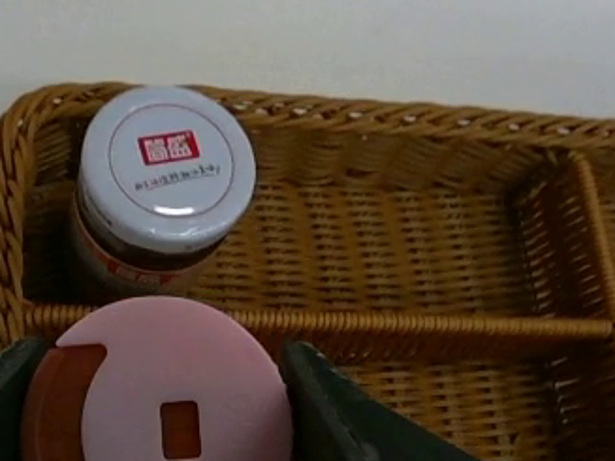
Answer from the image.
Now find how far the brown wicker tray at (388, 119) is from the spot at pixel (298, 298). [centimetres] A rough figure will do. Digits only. 9
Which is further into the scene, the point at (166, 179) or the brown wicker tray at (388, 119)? brown wicker tray
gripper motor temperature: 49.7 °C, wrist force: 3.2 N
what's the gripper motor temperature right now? 49.7 °C
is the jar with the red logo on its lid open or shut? shut, lid on
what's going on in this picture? a dark gripper is at a pink-topped container over a divided wicker basket that has a white-lidded jar in one corner.
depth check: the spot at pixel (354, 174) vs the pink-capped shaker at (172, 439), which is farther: spot at pixel (354, 174)
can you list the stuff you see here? a woven basket with dividers, a jar with a white lid, a container with a pink top, parts of a dark gripper and a pale surface.
